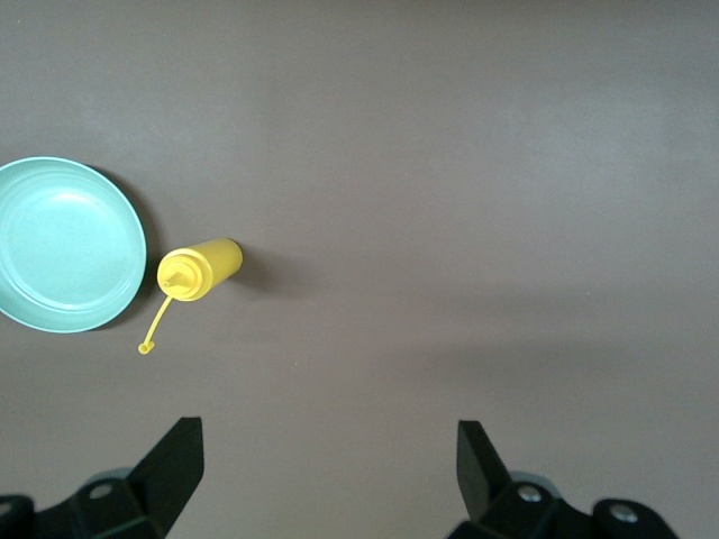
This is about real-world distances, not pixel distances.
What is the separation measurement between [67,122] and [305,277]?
0.319m

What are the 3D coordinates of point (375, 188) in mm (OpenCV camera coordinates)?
(16, -99, 515)

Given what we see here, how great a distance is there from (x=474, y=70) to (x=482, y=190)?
0.138 metres

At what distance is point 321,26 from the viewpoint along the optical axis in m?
0.483

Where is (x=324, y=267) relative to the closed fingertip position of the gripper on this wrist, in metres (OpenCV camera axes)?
(-0.036, -0.064, 0.364)

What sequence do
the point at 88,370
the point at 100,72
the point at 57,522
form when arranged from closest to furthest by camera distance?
the point at 57,522 < the point at 100,72 < the point at 88,370

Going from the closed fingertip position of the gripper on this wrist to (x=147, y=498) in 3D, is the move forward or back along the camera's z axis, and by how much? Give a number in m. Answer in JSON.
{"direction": "back", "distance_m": 0.051}

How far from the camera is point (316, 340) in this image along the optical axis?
0.543 m

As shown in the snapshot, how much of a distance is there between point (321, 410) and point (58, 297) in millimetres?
344

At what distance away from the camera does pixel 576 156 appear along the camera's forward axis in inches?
20.54

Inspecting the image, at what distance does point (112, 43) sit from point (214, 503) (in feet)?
1.886

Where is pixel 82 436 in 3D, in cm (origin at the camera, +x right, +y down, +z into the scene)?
(-35.6, 21.0, 54.8)

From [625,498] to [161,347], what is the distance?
0.659 meters

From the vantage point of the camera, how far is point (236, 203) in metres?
0.510

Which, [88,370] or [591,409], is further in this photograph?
[591,409]

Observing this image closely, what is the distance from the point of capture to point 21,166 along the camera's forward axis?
0.469 m

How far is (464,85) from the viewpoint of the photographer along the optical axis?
50.2cm

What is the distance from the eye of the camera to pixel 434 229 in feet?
1.731

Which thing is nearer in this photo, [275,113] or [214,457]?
[275,113]

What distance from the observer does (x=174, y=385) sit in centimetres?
54.3

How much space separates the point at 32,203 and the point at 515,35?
58.6cm

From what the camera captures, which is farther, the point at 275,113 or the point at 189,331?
the point at 189,331

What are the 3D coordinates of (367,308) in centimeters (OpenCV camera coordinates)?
(0.7, 4.6, 53.9)

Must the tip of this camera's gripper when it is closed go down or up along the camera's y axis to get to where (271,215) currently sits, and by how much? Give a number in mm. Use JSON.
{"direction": "up", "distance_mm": 126}

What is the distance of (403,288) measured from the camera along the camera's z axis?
1.762ft

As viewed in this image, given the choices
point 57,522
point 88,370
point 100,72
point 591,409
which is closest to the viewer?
point 57,522

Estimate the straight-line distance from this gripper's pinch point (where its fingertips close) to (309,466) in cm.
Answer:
45.6
